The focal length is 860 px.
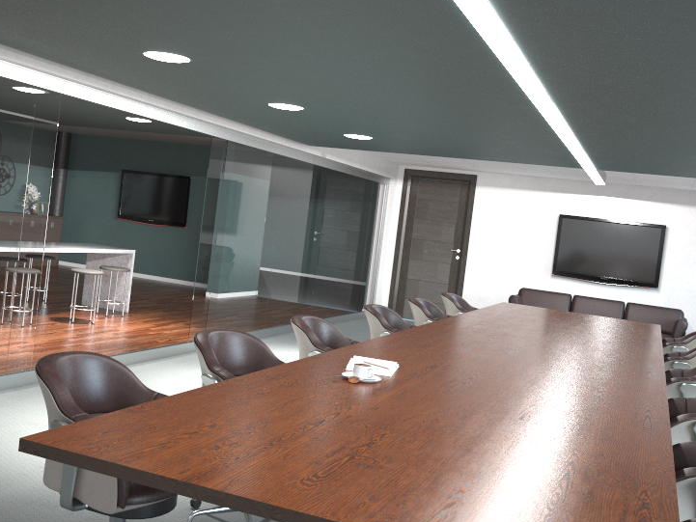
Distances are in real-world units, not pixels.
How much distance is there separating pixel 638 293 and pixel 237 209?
19.3 ft

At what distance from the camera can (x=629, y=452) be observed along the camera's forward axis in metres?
2.57

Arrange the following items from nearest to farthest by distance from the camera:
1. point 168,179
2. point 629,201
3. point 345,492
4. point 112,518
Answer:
point 345,492 < point 112,518 < point 629,201 < point 168,179

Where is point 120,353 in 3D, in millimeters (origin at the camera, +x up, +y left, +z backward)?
(-700, 1720, -6392)

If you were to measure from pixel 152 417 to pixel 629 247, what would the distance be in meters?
9.84

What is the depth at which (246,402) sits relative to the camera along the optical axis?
2.54 meters

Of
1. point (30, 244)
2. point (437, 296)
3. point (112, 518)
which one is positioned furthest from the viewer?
point (437, 296)

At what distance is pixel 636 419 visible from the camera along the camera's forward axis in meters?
3.10

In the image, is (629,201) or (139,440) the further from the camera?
(629,201)

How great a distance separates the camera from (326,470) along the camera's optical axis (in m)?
1.97

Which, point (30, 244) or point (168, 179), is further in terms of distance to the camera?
point (168, 179)

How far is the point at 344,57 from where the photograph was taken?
13.0 feet

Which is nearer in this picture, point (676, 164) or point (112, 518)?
point (112, 518)

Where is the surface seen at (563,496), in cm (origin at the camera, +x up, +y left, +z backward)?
(-54, -49, -202)

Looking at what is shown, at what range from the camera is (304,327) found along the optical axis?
4294 millimetres

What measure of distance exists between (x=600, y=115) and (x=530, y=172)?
628cm

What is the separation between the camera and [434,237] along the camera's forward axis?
12162 mm

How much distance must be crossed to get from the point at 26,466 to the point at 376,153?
7651mm

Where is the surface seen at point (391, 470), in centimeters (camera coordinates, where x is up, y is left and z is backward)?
(-49, -10, -204)

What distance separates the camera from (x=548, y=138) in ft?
20.0

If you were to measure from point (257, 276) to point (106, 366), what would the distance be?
18.8ft

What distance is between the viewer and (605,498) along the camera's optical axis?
205 centimetres

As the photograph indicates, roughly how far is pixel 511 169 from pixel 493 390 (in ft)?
26.0
